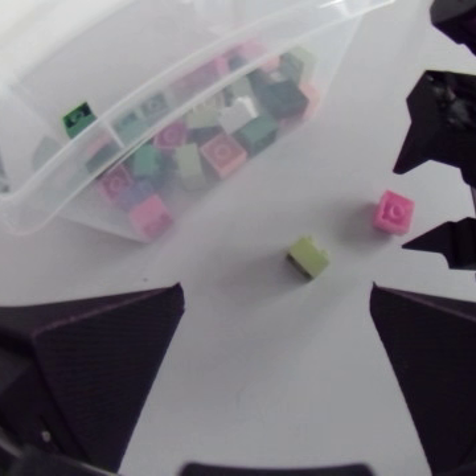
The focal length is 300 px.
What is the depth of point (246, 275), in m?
0.259
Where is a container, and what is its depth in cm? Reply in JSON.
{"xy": [65, 159], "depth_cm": 9.5}
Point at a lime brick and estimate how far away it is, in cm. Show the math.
Location: (311, 255)
Opposite edges: (294, 242), (322, 270)
Size in pixels = sqrt((322 - 294)^2 + (270 - 242)^2) = 40 px
True size ≈ 3.2 cm
Distance = focal length * true size / size in pixels = 300 * 3.2 / 40 = 24.0 cm
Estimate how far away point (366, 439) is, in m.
0.213
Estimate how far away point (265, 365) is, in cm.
23.5
